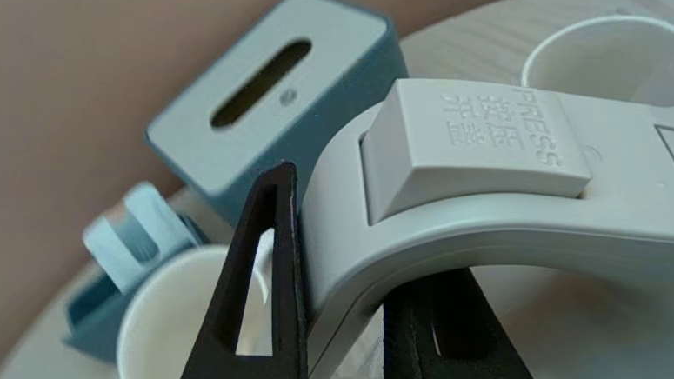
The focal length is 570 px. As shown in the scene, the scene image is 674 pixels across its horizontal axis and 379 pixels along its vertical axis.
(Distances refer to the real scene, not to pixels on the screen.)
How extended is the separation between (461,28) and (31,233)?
413 mm

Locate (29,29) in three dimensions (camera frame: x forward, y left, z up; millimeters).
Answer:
(367, 208, 108)

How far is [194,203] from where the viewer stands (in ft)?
1.568

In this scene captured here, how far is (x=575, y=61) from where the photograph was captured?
326mm

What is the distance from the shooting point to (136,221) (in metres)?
0.428

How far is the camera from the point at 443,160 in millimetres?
82

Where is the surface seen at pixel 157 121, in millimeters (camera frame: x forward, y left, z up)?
(421, 137, 52)

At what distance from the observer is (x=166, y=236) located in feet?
1.400

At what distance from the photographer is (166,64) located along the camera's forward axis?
43.4cm

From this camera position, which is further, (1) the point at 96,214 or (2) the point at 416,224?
(1) the point at 96,214

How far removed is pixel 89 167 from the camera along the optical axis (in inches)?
17.64

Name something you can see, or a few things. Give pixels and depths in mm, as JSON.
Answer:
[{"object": "narrower smooth mug", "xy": [174, 327], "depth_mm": 318}, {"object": "grey-blue box", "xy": [270, 92], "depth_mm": 397}]

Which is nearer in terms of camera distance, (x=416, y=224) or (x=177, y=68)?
(x=416, y=224)

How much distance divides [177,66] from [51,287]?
0.238 meters

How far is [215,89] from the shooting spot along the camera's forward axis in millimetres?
421

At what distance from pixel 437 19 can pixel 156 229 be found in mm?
324

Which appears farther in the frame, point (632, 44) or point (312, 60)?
point (312, 60)

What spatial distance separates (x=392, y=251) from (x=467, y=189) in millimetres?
14
